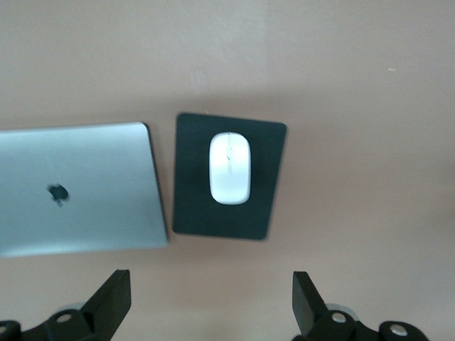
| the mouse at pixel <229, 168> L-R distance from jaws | right: 9 mm |
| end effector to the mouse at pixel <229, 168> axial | 257 mm |
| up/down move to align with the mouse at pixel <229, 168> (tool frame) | up: 48 mm |
